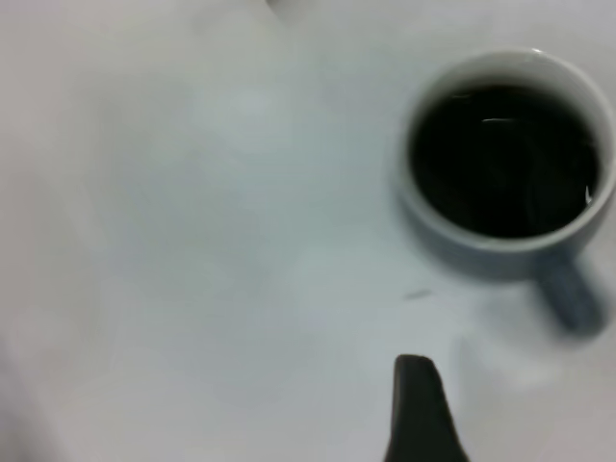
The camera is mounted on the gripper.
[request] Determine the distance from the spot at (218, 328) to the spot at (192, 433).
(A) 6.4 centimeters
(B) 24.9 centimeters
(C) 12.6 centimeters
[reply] A
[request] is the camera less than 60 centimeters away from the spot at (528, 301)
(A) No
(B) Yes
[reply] B
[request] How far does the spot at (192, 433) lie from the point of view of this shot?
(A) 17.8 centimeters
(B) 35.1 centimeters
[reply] B
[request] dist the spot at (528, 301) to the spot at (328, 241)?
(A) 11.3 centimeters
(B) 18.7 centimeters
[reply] A
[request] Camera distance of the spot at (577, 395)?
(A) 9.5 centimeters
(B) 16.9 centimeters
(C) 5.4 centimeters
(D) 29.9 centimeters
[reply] D
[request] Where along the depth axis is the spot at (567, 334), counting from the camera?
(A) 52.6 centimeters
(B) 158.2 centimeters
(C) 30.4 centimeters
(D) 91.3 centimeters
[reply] C
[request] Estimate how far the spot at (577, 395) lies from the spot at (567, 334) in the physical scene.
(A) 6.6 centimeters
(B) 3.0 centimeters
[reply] B
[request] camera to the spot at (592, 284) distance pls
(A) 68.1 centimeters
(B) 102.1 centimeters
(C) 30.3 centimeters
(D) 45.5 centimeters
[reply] C
